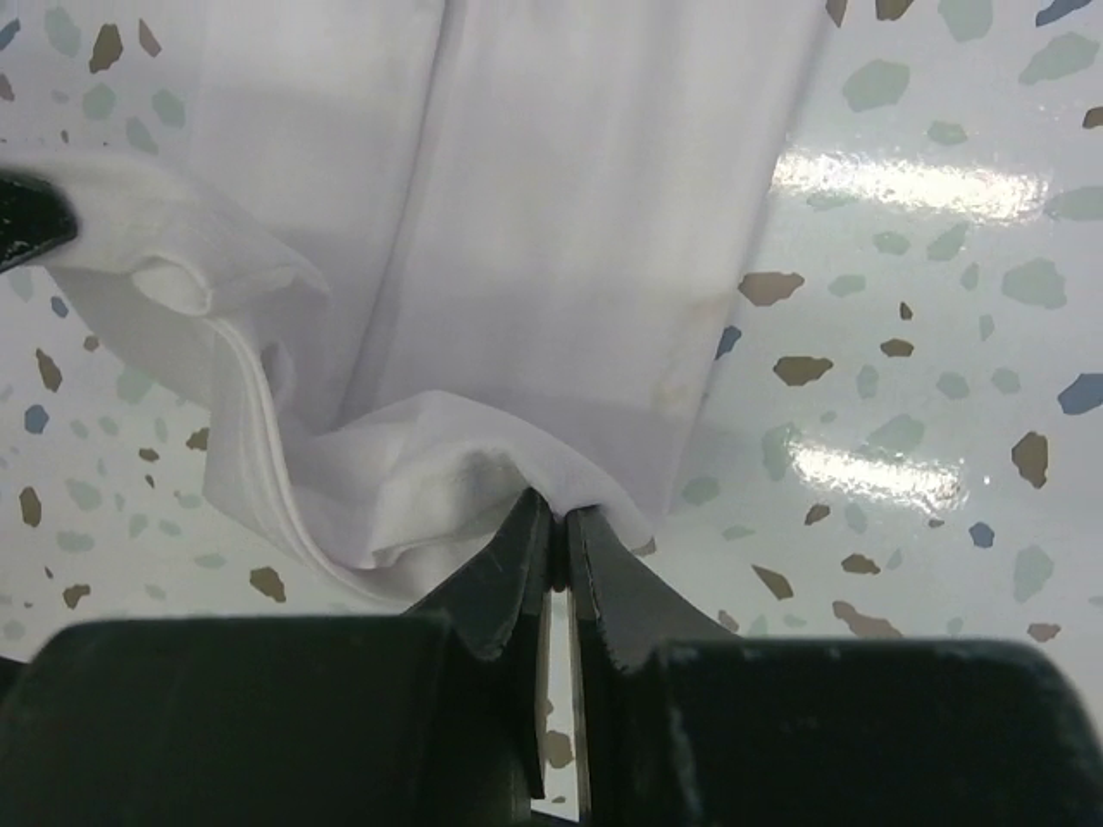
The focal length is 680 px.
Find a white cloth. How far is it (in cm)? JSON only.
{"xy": [542, 171], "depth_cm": 23.8}
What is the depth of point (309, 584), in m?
0.30
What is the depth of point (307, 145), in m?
0.25
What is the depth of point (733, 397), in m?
0.24
